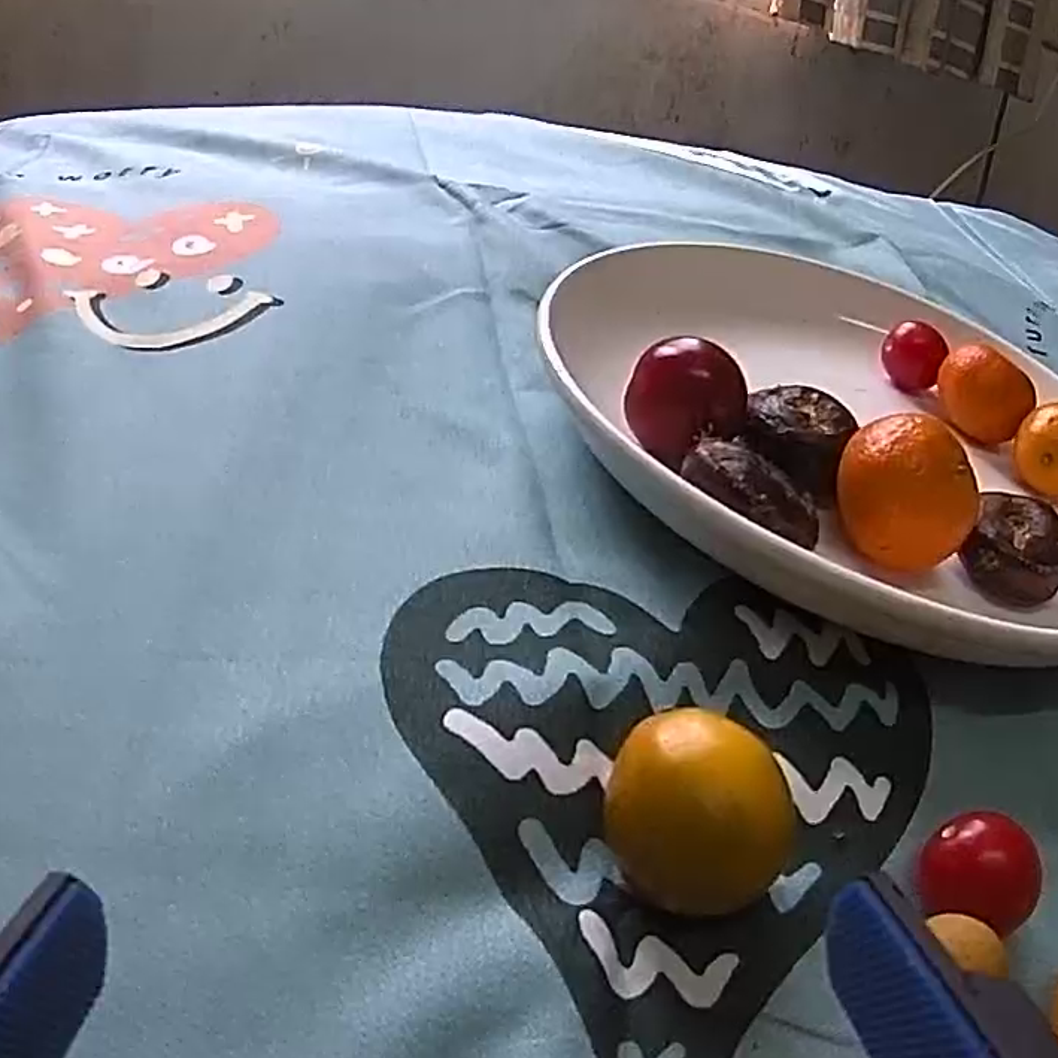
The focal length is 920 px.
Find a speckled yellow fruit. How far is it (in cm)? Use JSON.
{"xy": [699, 808], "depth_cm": 16.5}
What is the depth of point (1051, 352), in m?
0.396
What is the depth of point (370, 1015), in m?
0.153
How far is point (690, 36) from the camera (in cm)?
92.0
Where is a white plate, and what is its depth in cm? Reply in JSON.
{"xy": [790, 317], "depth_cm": 37.7}
